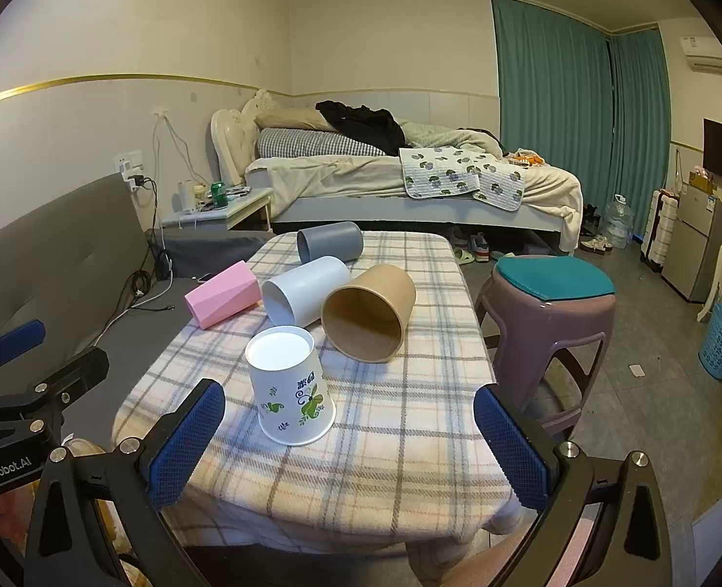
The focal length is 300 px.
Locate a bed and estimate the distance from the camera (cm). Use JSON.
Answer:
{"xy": [400, 184], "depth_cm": 148.4}

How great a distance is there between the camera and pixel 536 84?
2134 millimetres

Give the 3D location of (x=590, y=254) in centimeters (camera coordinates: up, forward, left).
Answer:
(30.6, 180.1, -177.5)

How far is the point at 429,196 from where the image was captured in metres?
1.456

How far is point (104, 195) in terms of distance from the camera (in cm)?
69.0

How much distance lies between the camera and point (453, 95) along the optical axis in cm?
236.1

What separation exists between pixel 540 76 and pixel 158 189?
11.359 ft

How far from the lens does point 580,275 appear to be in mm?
555

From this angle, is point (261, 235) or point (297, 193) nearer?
point (261, 235)

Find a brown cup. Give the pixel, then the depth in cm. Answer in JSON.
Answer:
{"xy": [369, 312], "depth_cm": 37.0}

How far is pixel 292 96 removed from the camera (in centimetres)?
247.6

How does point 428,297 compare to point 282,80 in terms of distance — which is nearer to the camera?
point 428,297

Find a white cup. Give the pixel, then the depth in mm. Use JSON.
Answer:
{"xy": [302, 291], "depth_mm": 333}

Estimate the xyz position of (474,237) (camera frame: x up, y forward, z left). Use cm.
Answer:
(34.0, 170.2, -69.0)

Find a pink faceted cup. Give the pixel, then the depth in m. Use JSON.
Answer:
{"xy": [223, 294], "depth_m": 0.361}

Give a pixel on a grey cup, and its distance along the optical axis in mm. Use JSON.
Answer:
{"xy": [330, 242], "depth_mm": 485}

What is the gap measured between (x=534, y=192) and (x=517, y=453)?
1671 millimetres

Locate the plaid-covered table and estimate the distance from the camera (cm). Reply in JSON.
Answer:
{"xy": [400, 436], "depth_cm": 23.0}

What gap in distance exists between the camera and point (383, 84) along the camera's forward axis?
2.391m

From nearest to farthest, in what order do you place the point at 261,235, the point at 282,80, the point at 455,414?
the point at 455,414, the point at 261,235, the point at 282,80

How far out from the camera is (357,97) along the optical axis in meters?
2.482

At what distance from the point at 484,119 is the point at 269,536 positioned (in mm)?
3239

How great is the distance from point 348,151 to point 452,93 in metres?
1.695
